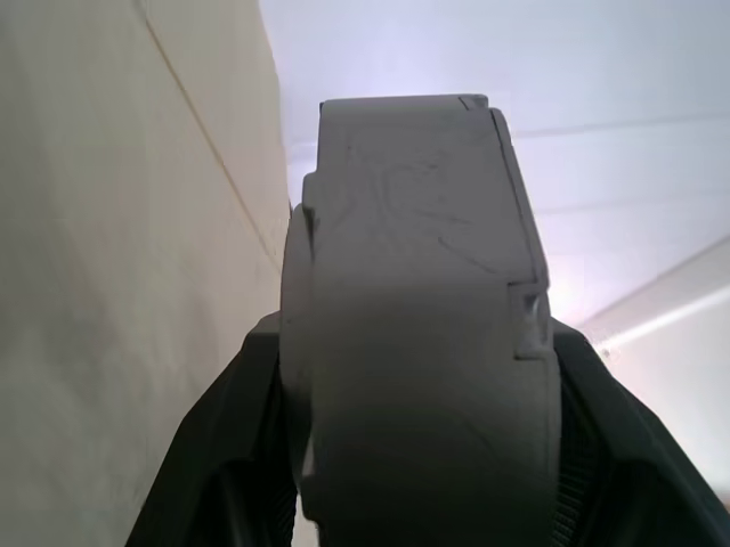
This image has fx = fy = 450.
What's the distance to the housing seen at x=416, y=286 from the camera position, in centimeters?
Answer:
6.3 cm.
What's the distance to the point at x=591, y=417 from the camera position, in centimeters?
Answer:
6.0 cm.
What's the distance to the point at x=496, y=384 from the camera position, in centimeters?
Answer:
6.0 cm.
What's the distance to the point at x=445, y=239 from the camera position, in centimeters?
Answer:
6.7 cm.
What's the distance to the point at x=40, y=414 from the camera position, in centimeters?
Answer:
10.6 cm.
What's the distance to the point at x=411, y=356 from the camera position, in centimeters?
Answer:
6.1 cm.
